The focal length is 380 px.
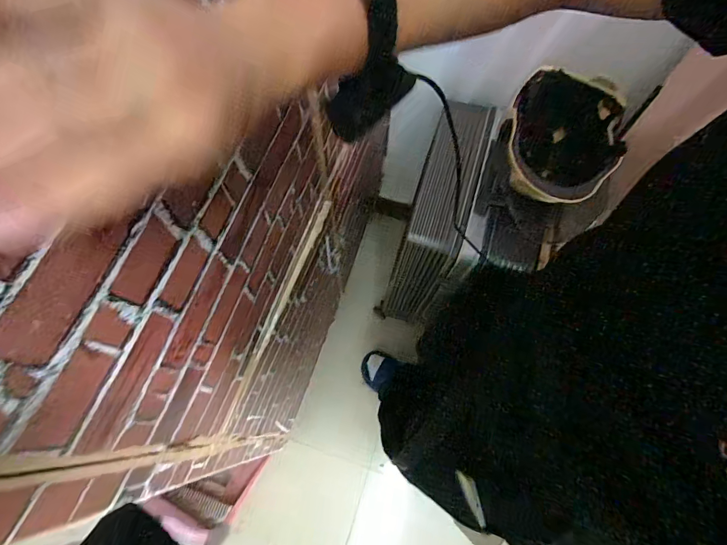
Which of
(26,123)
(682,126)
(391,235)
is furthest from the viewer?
(391,235)

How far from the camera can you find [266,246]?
0.469 meters

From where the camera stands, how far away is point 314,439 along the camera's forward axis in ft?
4.136

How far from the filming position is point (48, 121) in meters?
0.123

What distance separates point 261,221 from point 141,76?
0.928ft

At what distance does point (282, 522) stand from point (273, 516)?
3.3 cm

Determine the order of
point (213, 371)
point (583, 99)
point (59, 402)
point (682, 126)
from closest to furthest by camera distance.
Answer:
1. point (59, 402)
2. point (213, 371)
3. point (682, 126)
4. point (583, 99)

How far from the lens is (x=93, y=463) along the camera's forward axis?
0.871 ft

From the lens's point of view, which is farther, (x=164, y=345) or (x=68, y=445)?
(x=164, y=345)

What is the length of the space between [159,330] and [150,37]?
215 millimetres

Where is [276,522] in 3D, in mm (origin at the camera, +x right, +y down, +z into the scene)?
(-270, 775, 1167)

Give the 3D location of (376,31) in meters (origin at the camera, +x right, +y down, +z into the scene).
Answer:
(0.007, -0.144, 0.223)

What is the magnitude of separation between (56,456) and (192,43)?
0.251 meters

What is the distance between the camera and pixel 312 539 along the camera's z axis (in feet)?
3.772

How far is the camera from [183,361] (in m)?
0.343

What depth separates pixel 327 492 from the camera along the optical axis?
121.1cm

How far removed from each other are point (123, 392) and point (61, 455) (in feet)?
0.169

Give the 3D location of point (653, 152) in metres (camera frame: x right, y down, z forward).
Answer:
(0.500, -0.208, 0.658)

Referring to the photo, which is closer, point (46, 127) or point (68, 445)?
point (46, 127)

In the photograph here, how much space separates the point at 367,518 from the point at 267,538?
0.308 m

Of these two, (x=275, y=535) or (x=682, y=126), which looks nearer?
(x=682, y=126)

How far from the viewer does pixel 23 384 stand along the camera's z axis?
0.619 feet

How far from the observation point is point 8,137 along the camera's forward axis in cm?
11.7
